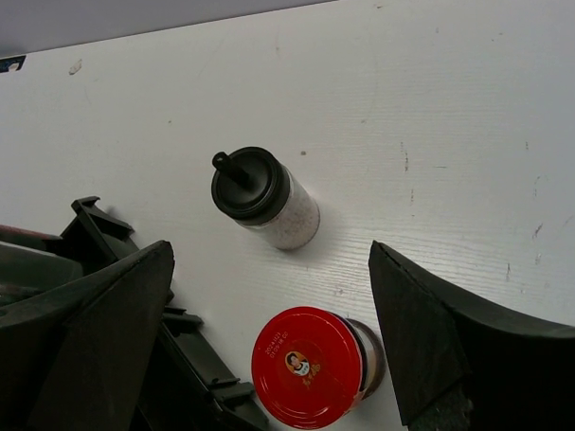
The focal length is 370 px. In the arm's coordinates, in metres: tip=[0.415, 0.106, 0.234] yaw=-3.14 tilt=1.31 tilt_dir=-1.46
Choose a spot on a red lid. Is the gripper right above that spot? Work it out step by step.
Red lid: at (306, 354)
Spot straight below the gripper: (364, 315)
Gap right in the picture ~ -0.013 m
Gap up in the picture ~ -0.037 m
Picture right, in the arm's axes = (cos(yaw), sin(yaw)) = (cos(-3.14), sin(-3.14)) = (-1.000, -0.002)
Picture up, in the arm's axes = (-sin(yaw), cos(yaw)) = (0.002, -1.000)
Move = gap right * picture right + gap up * picture up = -0.013 * (-1.000, -0.002) + (-0.037) * (0.002, -1.000) = (0.013, 0.037) m
New position = tip + move = (0.415, 0.106) + (0.013, 0.037) = (0.428, 0.143) m
Length of the move = sqrt(0.013**2 + 0.037**2) = 0.039 m
Lined up (within 0.02 m)? 0.039 >= 0.02, so no
